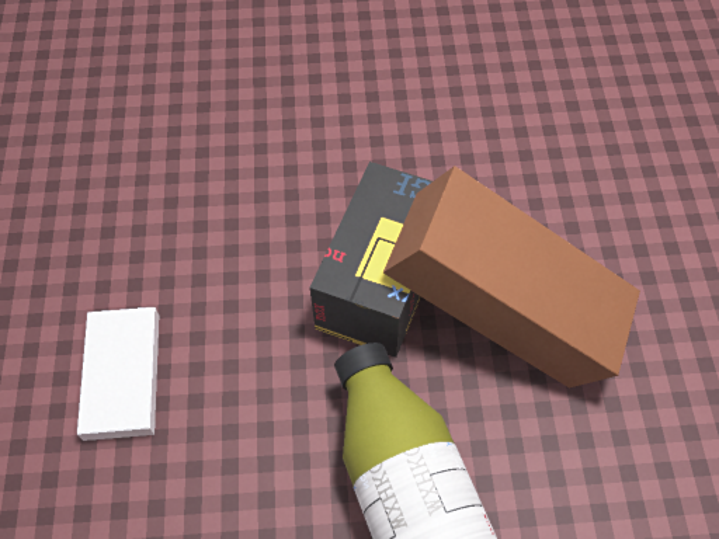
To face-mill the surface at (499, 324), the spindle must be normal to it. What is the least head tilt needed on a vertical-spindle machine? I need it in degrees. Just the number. 90
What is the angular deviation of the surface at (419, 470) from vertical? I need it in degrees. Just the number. 86
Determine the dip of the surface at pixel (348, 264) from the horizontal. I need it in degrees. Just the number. 0
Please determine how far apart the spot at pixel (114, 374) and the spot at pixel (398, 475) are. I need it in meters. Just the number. 0.180
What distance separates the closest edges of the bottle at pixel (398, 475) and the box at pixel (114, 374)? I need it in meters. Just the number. 0.106
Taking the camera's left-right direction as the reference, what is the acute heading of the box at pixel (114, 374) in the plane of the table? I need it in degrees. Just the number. 85
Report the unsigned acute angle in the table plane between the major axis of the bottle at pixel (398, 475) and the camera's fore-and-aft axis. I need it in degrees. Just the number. 20
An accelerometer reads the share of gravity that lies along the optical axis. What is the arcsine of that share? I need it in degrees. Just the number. 61
